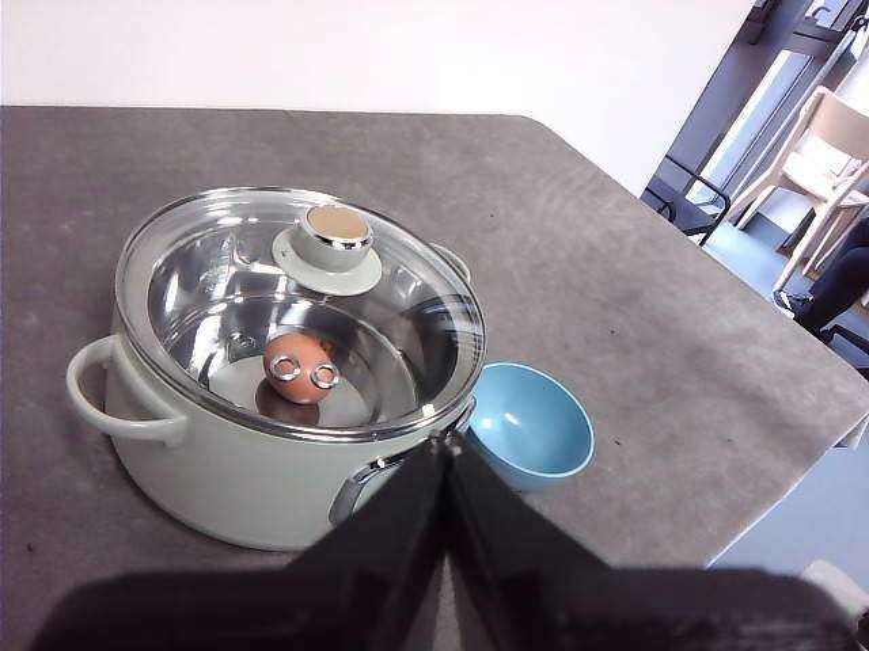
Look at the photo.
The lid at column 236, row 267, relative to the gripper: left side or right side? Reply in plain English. In the photo, the lid at column 236, row 267 is found to the left of the gripper.
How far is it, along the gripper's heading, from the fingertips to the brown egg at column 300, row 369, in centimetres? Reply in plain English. The approach depth from the fingertips to the brown egg at column 300, row 369 is about 26.6cm.
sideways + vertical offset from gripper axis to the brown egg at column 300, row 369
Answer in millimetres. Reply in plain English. Aligning the claw with the brown egg at column 300, row 369 in the gripper frame takes 98mm to the left and 102mm down.
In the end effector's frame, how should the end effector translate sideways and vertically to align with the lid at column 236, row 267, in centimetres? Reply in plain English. To center the lid at column 236, row 267 on the tool axis, the gripper moves 15.3cm to the left and 4.7cm down.
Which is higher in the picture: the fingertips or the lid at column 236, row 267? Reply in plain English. In the picture, the lid at column 236, row 267 appears higher than the fingertips.
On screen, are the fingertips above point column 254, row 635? Yes.
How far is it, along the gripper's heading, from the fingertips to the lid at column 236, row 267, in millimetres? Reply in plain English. Along the gripper's pointing direction, the lid at column 236, row 267 lies ahead of the fingertips by 326mm.
